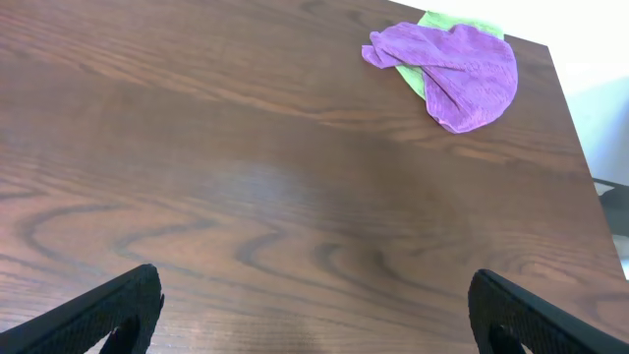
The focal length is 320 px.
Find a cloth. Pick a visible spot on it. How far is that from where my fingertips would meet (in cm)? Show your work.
Where the fingertips would meet: at (310, 292), depth ≈ 9.5 cm
Cloth: at (466, 60), depth ≈ 55.2 cm
Ahead = object depth - fingertip depth = 55.2 - 9.5 = 45.7 cm
Right of the fingertips ≈ 27.0 cm
Down from the fingertips ≈ -23.5 cm
Total distance = √(ahead² + right² + down²) = √(45.7² + 27.0² + (-23.5)²) = 58.0 cm
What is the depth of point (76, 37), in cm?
45.9
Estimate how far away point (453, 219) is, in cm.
46.2
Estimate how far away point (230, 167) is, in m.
0.423
